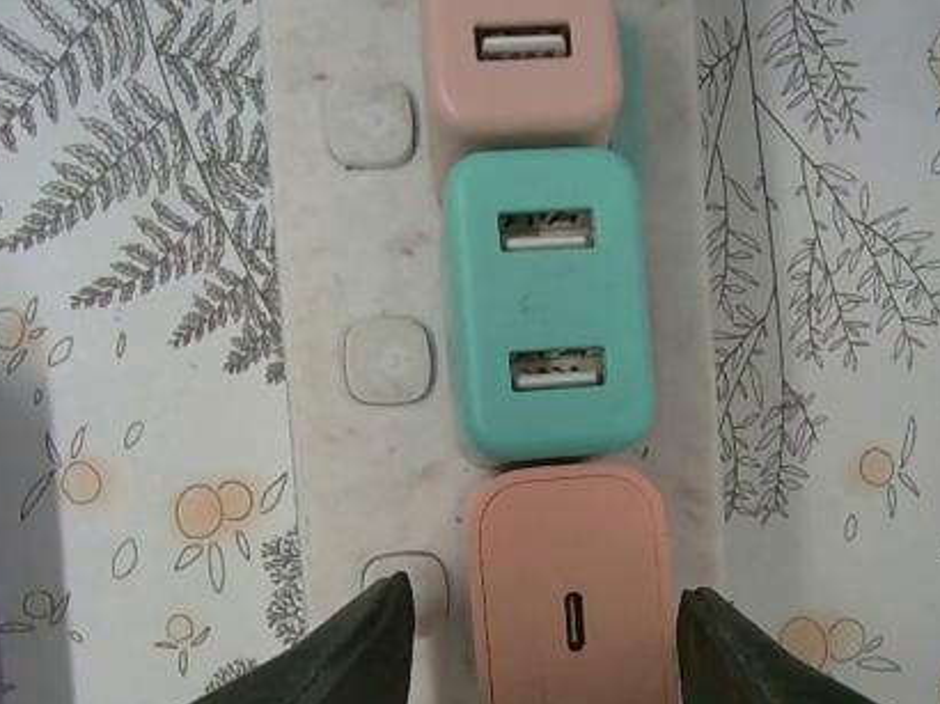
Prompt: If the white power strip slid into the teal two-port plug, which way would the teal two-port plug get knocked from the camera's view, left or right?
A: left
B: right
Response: B

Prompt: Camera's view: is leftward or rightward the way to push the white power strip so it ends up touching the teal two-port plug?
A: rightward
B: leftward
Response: A

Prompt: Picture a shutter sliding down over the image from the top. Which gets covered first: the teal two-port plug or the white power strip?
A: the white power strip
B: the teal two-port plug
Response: B

